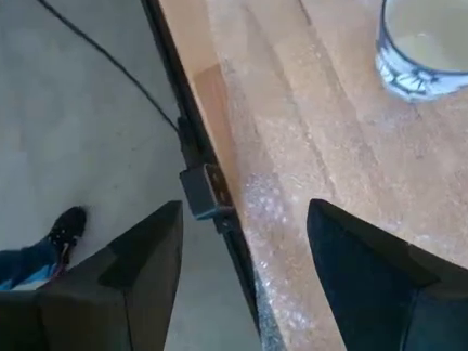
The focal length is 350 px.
For alignment with the mug at (x=467, y=9), how should the TCP move sideways and vertically in the tool frame? Answer in centimetres. right by 15.5 cm, then up by 6.7 cm
gripper to the bubble wrap at (x=442, y=168): go left or go right? right
find the forward offset of the bubble wrap at (x=442, y=168) from the fingertips along the gripper's pointing direction
Answer in centimetres. 17.8 cm
What's the z-distance of the mug at (x=467, y=9) from the camera? Answer in centimetres. 22.9 cm
